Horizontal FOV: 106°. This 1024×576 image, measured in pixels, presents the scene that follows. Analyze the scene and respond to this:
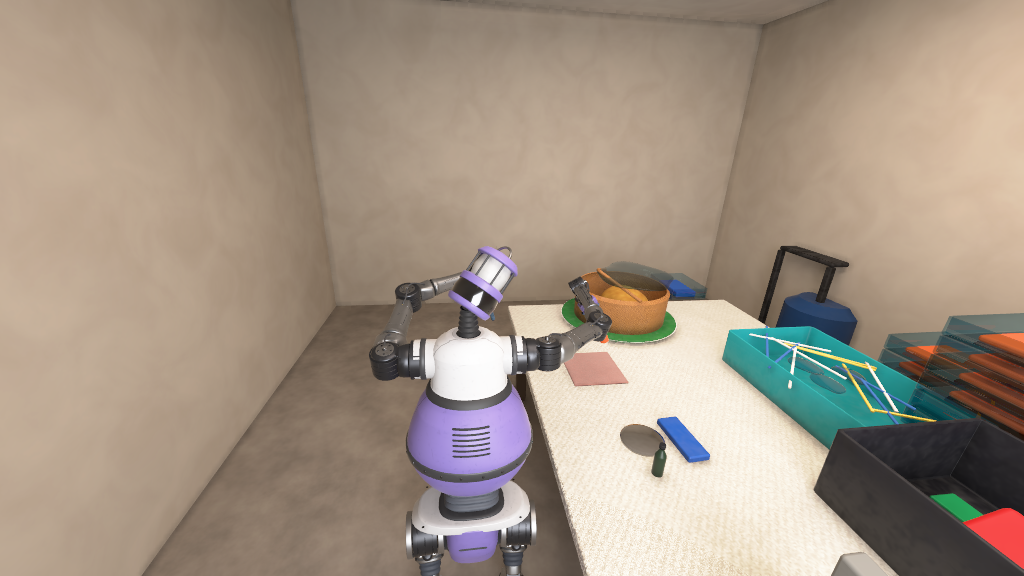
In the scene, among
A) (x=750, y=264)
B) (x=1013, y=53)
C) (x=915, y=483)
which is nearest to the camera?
(x=915, y=483)

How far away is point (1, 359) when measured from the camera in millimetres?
1181

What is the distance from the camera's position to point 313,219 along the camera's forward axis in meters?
3.730

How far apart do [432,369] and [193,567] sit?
63.32 inches

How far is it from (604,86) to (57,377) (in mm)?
4280

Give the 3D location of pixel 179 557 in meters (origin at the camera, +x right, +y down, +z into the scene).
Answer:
(-1.505, 1.220, 1.745)

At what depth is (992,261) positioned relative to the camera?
224.4cm

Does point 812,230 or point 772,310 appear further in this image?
point 772,310

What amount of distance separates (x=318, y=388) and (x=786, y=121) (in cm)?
472.7

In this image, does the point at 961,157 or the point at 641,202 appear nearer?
the point at 961,157

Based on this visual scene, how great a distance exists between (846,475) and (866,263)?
2.541 metres

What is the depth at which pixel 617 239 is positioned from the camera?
450.4cm

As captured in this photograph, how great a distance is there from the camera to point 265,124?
9.311 ft

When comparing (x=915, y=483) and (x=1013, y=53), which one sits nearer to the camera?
(x=915, y=483)

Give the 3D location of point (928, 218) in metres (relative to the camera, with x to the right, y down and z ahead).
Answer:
(2.751, -0.459, 2.546)

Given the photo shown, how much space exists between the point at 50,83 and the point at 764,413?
9.855 ft

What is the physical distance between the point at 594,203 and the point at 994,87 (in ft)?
9.202

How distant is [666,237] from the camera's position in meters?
4.576

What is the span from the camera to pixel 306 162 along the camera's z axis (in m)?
3.589

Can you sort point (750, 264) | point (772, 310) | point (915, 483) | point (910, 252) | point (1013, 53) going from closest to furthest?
point (915, 483), point (1013, 53), point (910, 252), point (772, 310), point (750, 264)

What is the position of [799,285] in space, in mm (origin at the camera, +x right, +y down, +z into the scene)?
(2631, -23, 3528)

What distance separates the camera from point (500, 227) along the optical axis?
4.272 meters

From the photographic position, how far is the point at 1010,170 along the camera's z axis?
2163mm
